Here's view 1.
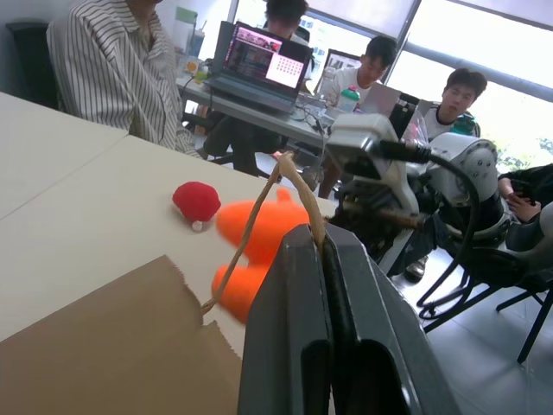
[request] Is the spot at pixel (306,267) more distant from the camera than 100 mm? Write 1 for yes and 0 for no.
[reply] 0
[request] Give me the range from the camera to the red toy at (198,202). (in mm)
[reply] 462 mm
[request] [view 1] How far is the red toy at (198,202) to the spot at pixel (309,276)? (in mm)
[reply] 410 mm
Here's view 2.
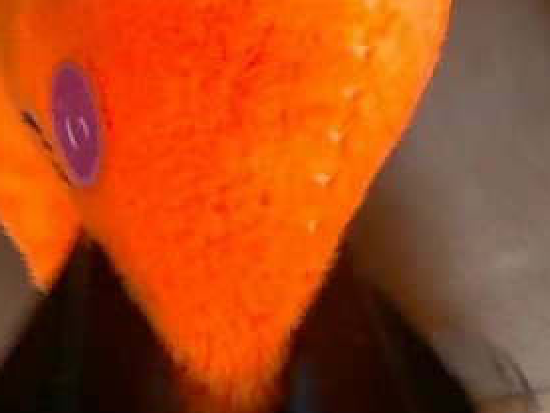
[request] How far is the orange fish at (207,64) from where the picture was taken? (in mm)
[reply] 65 mm
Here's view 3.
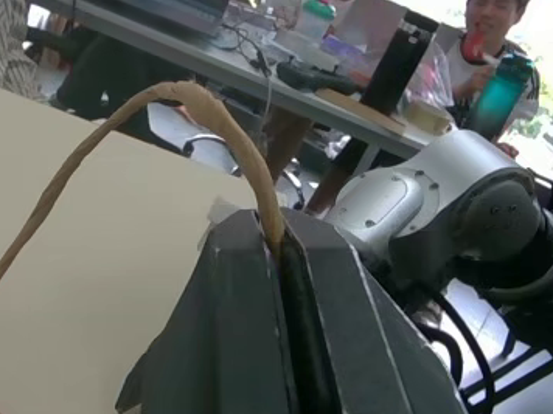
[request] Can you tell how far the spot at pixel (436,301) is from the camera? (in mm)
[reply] 363 mm
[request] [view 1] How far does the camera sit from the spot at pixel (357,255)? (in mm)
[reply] 73 mm
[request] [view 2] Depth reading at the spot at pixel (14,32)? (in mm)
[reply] 87 mm
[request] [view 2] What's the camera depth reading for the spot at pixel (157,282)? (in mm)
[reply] 68 mm
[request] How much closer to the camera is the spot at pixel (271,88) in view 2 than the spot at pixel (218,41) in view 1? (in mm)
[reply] 941 mm
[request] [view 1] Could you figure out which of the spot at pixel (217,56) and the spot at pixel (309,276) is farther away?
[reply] the spot at pixel (217,56)
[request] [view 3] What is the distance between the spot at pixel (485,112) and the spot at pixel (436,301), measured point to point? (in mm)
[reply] 836 mm
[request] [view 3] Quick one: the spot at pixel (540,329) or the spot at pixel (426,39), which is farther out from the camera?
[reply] the spot at pixel (426,39)
